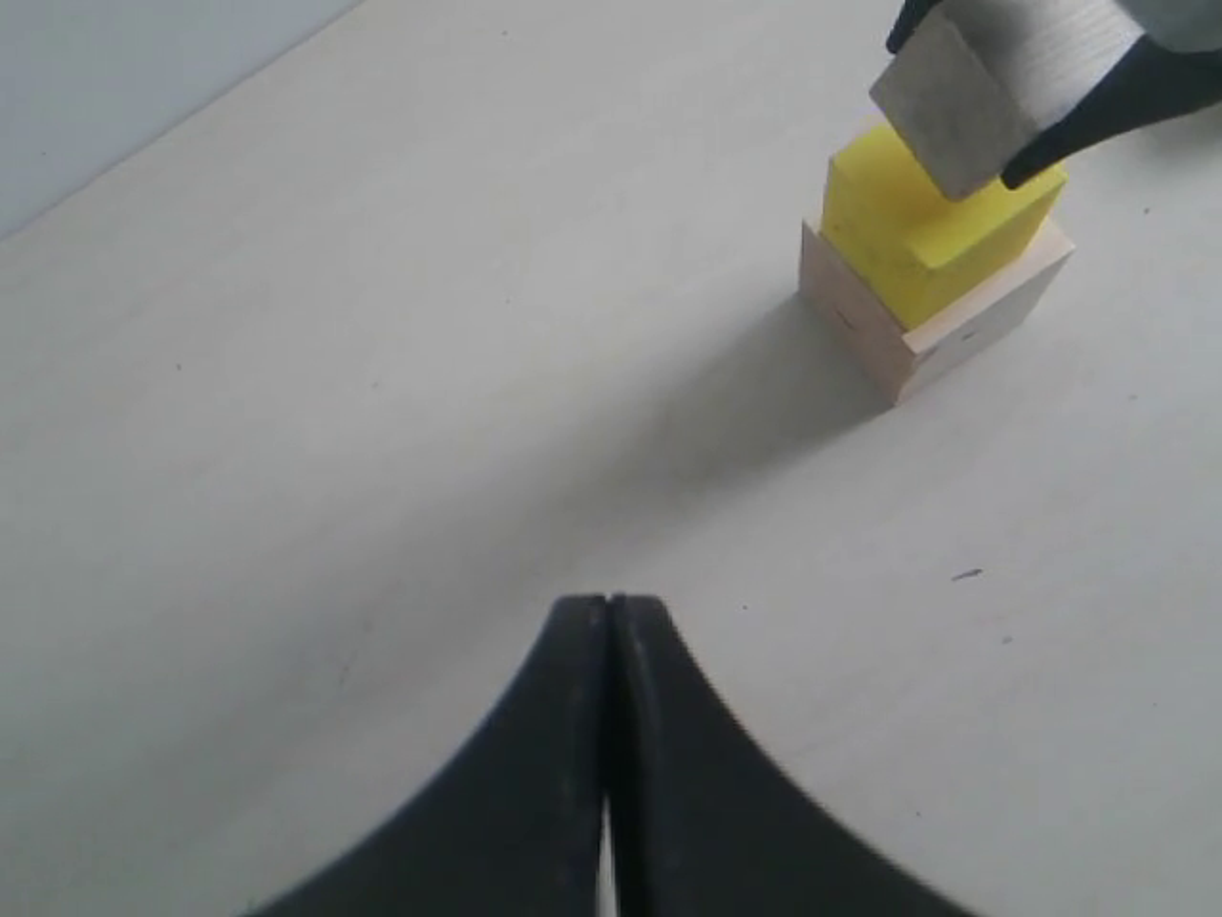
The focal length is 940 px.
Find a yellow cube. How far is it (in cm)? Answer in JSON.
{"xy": [923, 249], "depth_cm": 33.8}
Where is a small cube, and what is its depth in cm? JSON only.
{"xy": [902, 362], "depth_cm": 41.0}
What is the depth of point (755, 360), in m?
0.483
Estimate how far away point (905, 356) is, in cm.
40.1
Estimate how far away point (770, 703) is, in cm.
43.7
